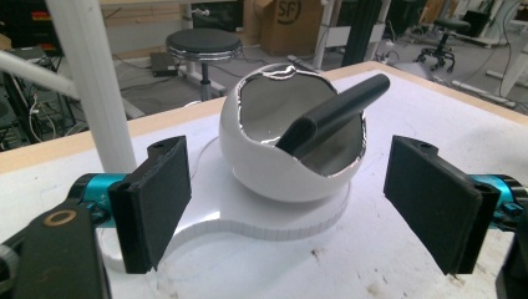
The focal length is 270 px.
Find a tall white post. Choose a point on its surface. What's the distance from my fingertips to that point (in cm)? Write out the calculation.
Where the fingertips would meet: at (287, 167), depth ≈ 11.4 cm
Tall white post: at (76, 14), depth ≈ 12.2 cm
Ahead = object depth − fingertip depth = 12.2 − 11.4 = 0.8 cm
Right of the fingertips ≈ -9.5 cm
Down from the fingertips ≈ -6.9 cm
Distance = √(ahead² + right² + down²) = √(0.8² + (-9.5)² + (-6.9)²) = 11.8 cm
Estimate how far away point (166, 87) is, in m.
1.87
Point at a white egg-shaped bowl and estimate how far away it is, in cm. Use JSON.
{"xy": [279, 91], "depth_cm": 28.4}
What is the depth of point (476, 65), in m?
3.01
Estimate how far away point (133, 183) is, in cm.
6.9
